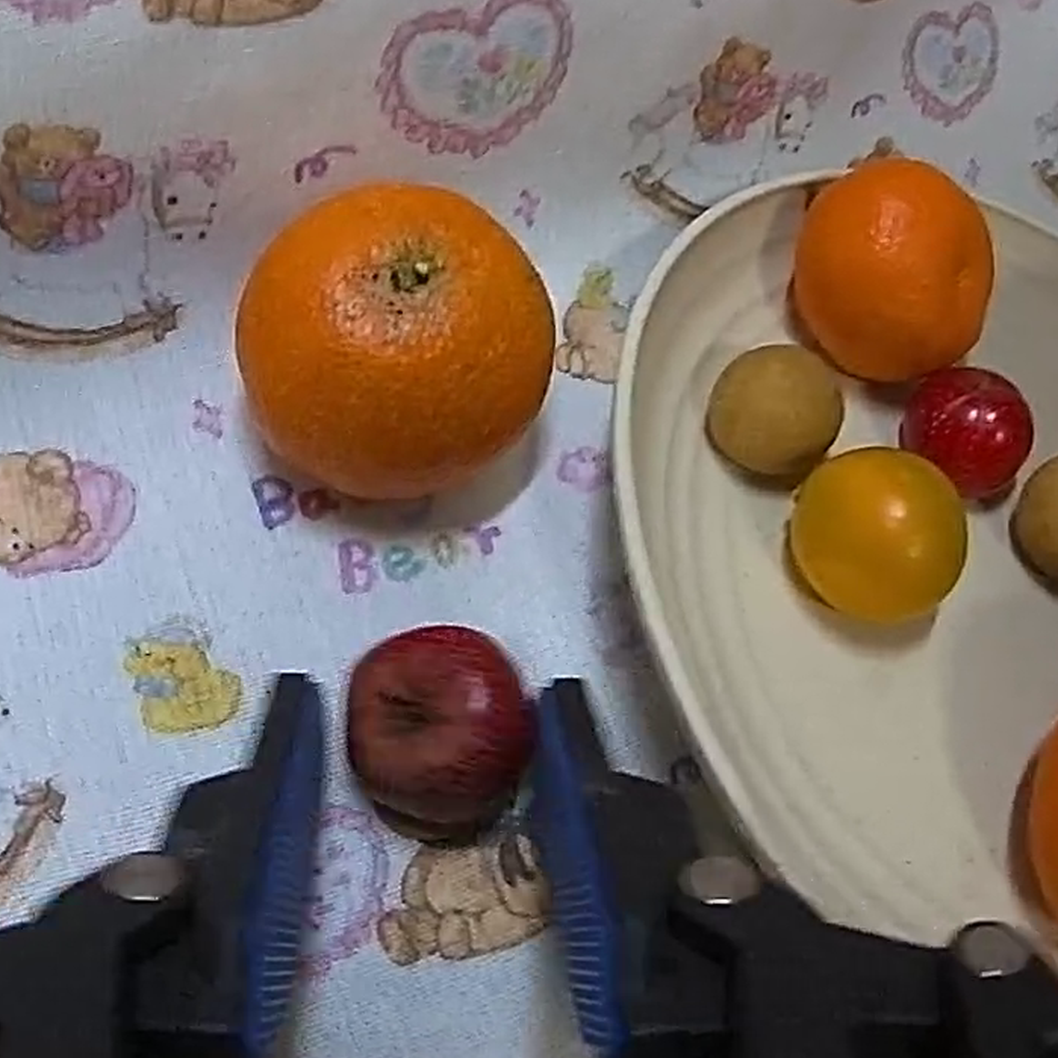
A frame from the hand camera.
Do you know how wide the orange near (392, 323) is? Round it.
around 2 inches

what depth is the plate near (863, 753) at
Round it.
around 5 inches

